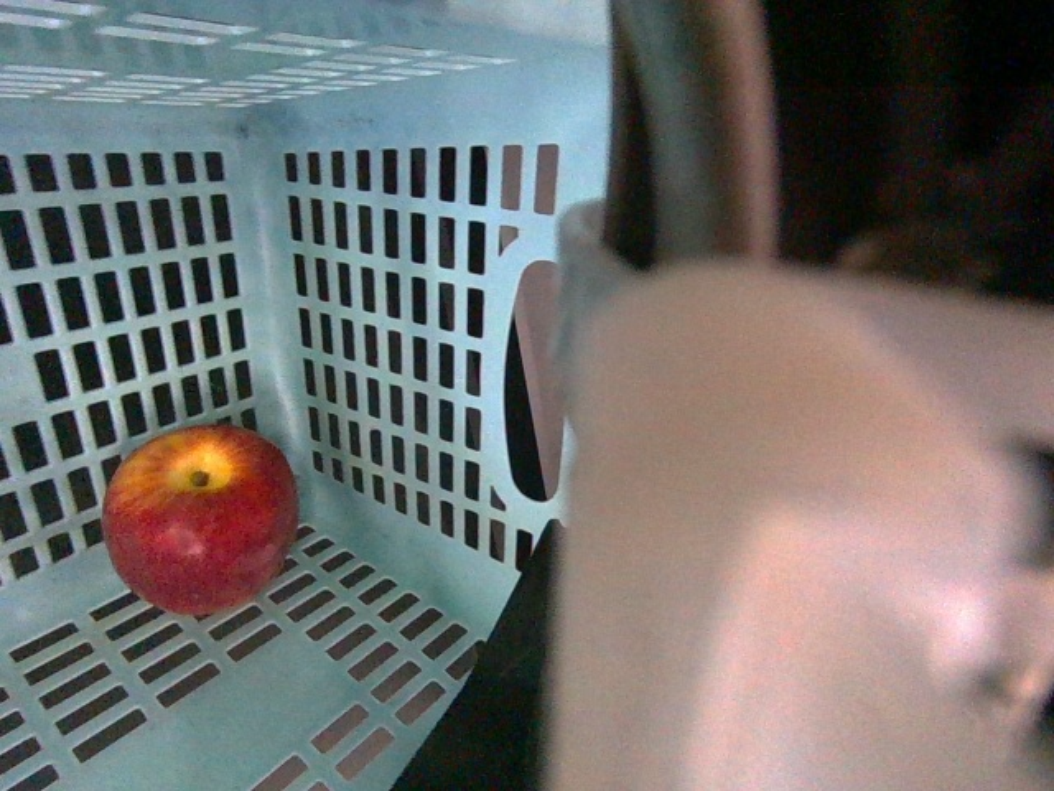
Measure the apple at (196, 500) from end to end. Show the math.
Physical size ≈ 8.0 cm
Edge pixels: (174, 432), (232, 607)
Size in the image = √((232 − 174)² + (607 − 432)²) = 184 px
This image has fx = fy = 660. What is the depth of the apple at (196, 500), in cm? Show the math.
Distance = focal length × physical size / size in the image = 660 × 8.0 / 184 = 28.7 cm
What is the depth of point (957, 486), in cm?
8.9
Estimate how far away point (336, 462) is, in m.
0.337
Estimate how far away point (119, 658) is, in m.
0.270
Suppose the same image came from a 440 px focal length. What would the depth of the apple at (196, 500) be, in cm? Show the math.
Distance = focal length × physical size / size in the image = 440 × 8.0 / 184 = 19.1 cm
